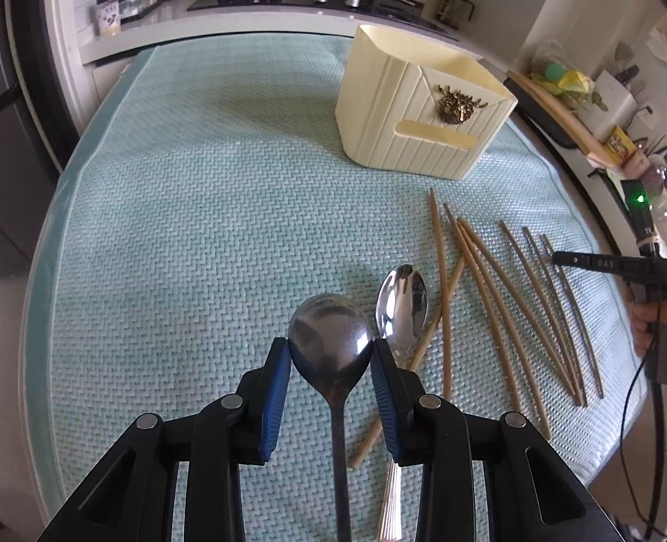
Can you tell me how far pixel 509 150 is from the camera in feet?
1.29

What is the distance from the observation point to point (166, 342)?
172 mm

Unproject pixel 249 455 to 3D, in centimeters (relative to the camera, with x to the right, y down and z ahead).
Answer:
(-2.2, 4.9, 6.3)

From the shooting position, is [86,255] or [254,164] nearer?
[86,255]

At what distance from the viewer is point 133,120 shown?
0.884ft

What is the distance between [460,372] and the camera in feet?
0.67

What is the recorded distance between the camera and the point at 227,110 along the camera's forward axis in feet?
0.98

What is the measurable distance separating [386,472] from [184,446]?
15.3 cm

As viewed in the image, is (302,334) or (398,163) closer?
(302,334)

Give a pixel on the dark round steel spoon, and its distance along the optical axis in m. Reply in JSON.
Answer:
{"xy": [331, 338], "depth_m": 0.111}

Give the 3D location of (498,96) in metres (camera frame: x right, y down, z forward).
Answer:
(0.157, -0.165, 0.205)

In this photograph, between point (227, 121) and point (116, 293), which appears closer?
point (116, 293)

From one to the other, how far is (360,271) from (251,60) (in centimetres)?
41.8

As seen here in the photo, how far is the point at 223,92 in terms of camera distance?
12.58 inches

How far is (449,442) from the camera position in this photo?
0.06 metres

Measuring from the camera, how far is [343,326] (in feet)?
0.37

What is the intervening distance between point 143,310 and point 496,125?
361mm

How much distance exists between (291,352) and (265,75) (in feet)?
1.37
